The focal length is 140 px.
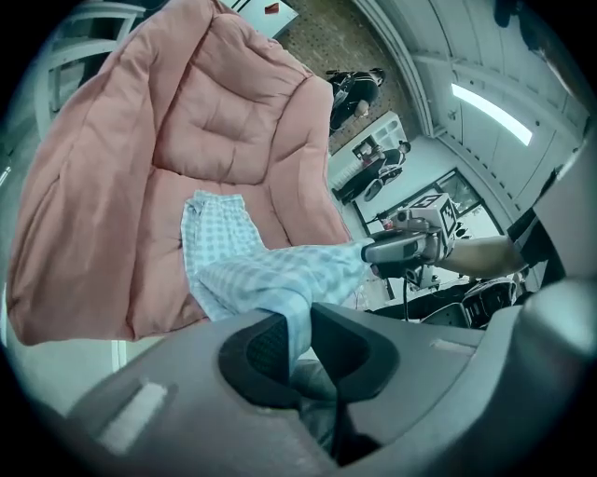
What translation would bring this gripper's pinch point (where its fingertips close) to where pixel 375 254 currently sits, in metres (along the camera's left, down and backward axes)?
(-0.097, -0.022, -0.076)

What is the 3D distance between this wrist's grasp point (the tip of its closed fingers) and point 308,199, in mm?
318

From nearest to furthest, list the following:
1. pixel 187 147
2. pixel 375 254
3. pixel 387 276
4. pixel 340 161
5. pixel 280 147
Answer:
pixel 375 254 < pixel 387 276 < pixel 187 147 < pixel 280 147 < pixel 340 161

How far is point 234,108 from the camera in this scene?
1.069 feet

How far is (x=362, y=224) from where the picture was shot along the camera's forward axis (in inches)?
121.92

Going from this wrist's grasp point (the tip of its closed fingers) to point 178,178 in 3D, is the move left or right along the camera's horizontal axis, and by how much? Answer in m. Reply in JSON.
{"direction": "left", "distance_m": 0.331}

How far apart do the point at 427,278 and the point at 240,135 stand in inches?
24.39

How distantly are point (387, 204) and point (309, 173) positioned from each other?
10.535 feet

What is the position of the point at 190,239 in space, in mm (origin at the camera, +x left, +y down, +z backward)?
(243, 15, -264)

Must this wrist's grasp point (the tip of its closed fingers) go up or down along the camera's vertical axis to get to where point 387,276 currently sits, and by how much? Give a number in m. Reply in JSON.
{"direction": "down", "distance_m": 0.033}

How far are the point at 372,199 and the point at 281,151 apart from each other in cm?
330.2

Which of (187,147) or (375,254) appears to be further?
(187,147)

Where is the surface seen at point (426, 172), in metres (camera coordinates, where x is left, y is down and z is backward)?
(-2.771, -1.333, -2.364)

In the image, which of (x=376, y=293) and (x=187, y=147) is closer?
(x=187, y=147)

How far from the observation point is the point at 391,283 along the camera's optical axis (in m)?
2.31

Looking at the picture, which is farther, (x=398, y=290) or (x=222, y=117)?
(x=398, y=290)

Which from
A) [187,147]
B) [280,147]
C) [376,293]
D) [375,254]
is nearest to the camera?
[375,254]

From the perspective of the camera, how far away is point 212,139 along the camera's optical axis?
335 millimetres

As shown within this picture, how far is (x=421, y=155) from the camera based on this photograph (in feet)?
8.03

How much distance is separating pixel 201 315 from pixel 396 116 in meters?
3.46

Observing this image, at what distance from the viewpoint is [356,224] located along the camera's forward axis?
2766 mm

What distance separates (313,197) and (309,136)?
9.37 inches

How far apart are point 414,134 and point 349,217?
2.73m

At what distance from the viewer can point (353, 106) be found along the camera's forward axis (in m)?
1.10

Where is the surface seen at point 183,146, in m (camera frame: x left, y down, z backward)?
(0.311, -0.228, -0.271)

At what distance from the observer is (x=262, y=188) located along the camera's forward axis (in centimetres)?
47.4

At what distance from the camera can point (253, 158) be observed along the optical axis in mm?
432
